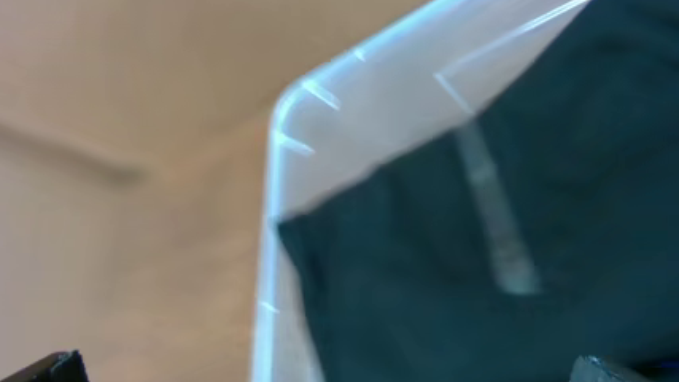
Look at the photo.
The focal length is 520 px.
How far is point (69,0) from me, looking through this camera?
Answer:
It's about 467 millimeters away.
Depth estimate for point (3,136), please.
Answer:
Estimated at 691 millimeters.
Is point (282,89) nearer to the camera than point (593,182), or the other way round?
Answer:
Should be point (593,182).
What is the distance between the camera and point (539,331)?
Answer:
Roughly 196 millimeters from the viewpoint.
